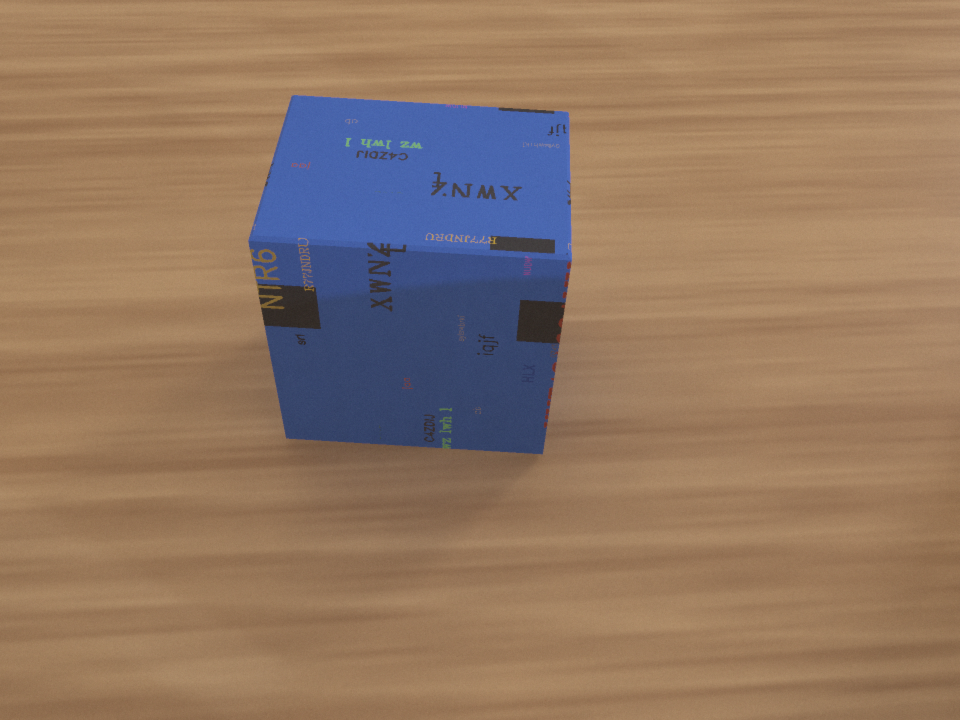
The camera sees the spot at pixel 716,538 at a depth of twenty-three centimetres.
The z-distance from the camera to the box at pixel 415,271 is nineteen centimetres.
The spot at pixel 146,423 and the box at pixel 415,271 sit about nine centimetres from each other.
The spot at pixel 295,422 is at a depth of twenty-three centimetres.
Comparing how far the spot at pixel 525,303 and the spot at pixel 146,423 are from the camera, the nearer is the spot at pixel 525,303.
